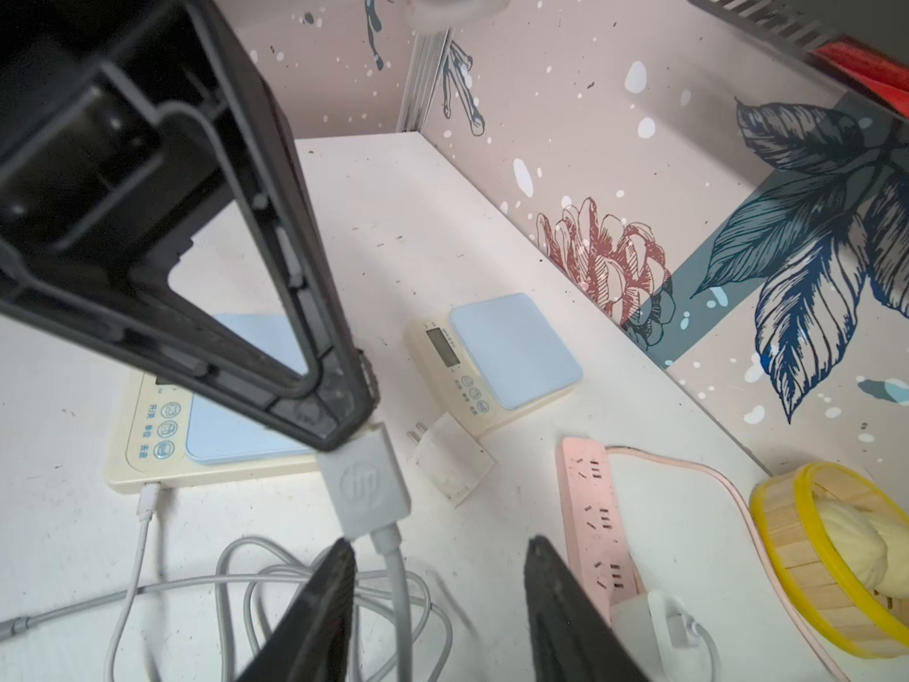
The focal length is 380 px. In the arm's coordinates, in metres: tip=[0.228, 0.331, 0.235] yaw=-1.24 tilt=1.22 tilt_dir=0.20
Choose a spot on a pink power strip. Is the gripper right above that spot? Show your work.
Pink power strip: at (595, 520)
Spot straight below the gripper: (328, 646)
Offset right in the picture ≈ 0.209 m
Offset up in the picture ≈ 0.087 m
Picture right, in the arm's axes = (cos(yaw), sin(yaw)) = (cos(-1.24), sin(-1.24)) = (0.325, -0.946)
Picture up, in the arm's axes = (-sin(yaw), cos(yaw)) = (0.946, 0.325)
Move = offset right × picture right + offset up × picture up = 0.209 × (0.325, -0.946) + 0.087 × (0.946, 0.325) = (0.150, -0.169) m
Goal = tip + move = (0.228, 0.331) + (0.150, -0.169) = (0.378, 0.162) m
Length of the move = √(0.150² + (-0.169)²) = 0.226 m
Lined up (within 0.02 m)? 0.226 ≥ 0.02, so no
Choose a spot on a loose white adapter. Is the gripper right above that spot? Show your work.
Loose white adapter: at (453, 458)
Spot straight below the gripper: (328, 646)
Offset right in the picture ≈ 0.068 m
Offset up in the picture ≈ 0.109 m
Picture right, in the arm's axes = (cos(yaw), sin(yaw)) = (cos(-1.24), sin(-1.24)) = (0.325, -0.946)
Picture up, in the arm's axes = (-sin(yaw), cos(yaw)) = (0.946, 0.325)
Move = offset right × picture right + offset up × picture up = 0.068 × (0.325, -0.946) + 0.109 × (0.946, 0.325) = (0.125, -0.029) m
Goal = tip + move = (0.228, 0.331) + (0.125, -0.029) = (0.353, 0.302) m
Length of the move = √(0.125² + (-0.029)²) = 0.128 m
Lined up (within 0.02 m)? 0.128 ≥ 0.02, so no
